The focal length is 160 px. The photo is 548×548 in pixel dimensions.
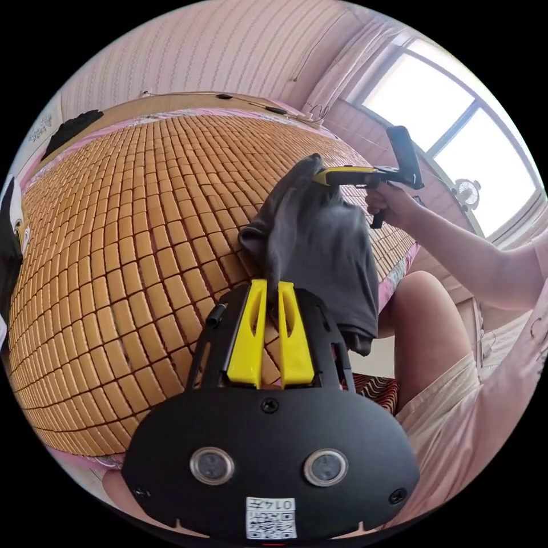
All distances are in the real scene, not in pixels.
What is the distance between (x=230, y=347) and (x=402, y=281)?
0.509 metres

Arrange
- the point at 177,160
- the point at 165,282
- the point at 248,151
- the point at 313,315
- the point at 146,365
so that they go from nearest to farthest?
the point at 313,315, the point at 146,365, the point at 165,282, the point at 177,160, the point at 248,151

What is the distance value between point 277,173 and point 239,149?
0.427 ft

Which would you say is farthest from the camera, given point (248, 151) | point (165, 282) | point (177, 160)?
point (248, 151)

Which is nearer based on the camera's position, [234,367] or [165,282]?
[234,367]

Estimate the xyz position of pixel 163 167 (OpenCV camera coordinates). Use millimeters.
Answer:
(-222, -219, 222)

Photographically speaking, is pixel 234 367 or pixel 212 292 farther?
pixel 212 292

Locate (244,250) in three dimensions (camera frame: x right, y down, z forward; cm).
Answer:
(-4.2, -3.8, 20.9)

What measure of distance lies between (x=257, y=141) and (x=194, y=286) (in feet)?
1.643

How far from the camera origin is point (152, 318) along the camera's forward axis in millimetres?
139

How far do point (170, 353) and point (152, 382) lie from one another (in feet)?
0.130

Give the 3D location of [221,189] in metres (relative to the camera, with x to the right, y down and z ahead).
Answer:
(-0.097, -0.156, 0.246)

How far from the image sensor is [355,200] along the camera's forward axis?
43.2cm

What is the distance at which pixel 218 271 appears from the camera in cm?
18.8

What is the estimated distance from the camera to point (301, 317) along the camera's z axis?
0.293 ft

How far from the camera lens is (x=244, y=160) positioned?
12.49 inches

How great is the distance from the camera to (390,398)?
215mm

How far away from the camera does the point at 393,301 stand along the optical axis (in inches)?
15.04

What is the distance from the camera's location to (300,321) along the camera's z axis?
0.285 feet

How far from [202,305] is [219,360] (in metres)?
0.115

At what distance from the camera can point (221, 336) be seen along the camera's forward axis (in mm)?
75

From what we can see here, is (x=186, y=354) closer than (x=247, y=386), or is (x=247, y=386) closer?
(x=247, y=386)

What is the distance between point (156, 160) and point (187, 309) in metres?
0.330
